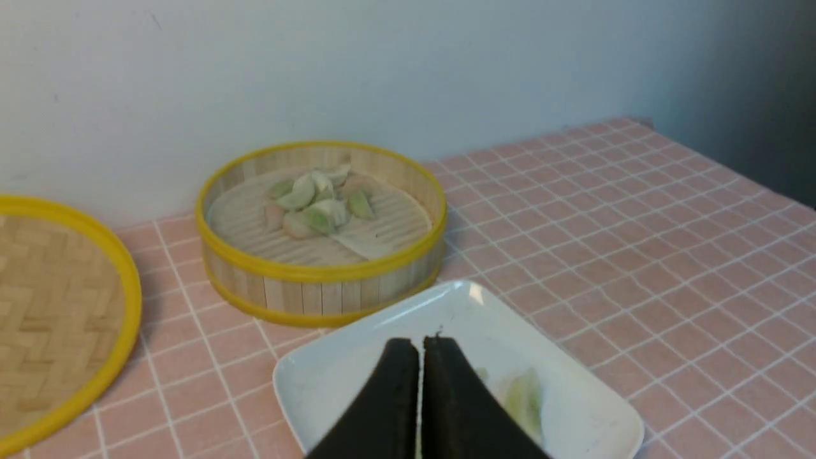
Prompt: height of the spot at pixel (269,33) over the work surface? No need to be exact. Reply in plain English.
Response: It's 8 inches up.

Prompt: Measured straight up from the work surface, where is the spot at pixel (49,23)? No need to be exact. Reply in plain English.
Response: It's 9 inches up.

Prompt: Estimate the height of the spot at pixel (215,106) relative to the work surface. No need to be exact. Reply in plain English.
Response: Its height is 5 inches.

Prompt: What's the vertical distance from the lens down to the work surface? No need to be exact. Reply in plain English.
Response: The camera is at 15 inches.

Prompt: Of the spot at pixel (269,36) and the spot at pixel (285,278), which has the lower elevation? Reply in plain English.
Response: The spot at pixel (285,278) is lower.

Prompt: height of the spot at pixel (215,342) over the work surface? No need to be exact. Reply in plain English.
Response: Its height is 0 inches.

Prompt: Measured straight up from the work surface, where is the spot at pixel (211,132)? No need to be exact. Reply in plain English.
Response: It's 4 inches up.

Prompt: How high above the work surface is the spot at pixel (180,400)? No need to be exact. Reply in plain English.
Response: It's 0 inches up.

